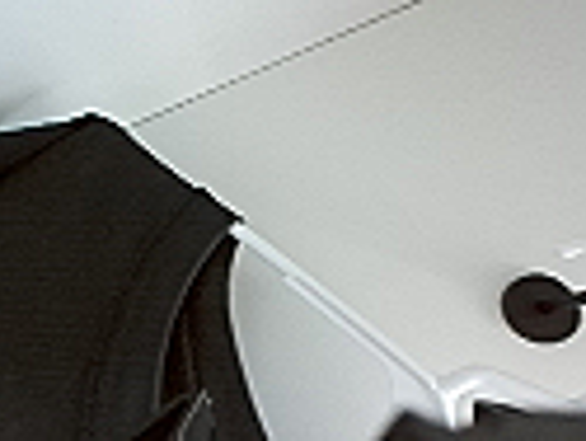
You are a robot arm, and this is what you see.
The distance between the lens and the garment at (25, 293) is 20.3 cm.
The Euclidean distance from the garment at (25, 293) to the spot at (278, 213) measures 16.0 cm.
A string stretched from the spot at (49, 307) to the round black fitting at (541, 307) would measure 28.2 cm.
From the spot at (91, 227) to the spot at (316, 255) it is 14.1 cm.
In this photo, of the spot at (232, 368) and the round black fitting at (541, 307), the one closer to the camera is the spot at (232, 368).
